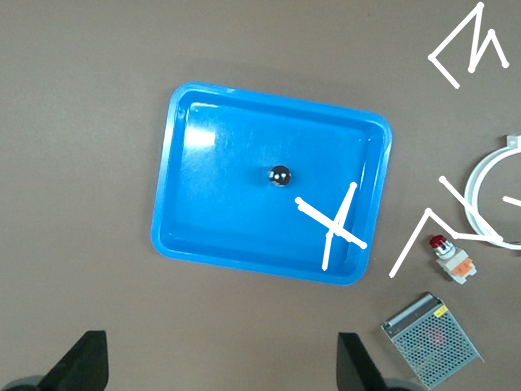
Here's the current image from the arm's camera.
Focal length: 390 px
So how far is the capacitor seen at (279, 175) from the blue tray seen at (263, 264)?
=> It's about 14.1 cm.
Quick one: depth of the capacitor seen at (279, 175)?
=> 55.9 cm.
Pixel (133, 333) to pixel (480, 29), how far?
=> About 72.7 cm apart.
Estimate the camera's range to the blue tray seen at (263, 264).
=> The camera is 59.4 cm from the blue tray seen at (263, 264).
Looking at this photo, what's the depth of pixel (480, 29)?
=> 61.6 cm or so.
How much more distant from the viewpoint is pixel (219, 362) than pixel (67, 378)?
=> Pixel (219, 362) sits 51.7 cm further back.
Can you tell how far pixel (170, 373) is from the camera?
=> Approximately 62.8 cm.
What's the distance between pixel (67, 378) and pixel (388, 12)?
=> Just about 64.7 cm.
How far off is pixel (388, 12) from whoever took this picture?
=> About 60.6 cm from the camera.
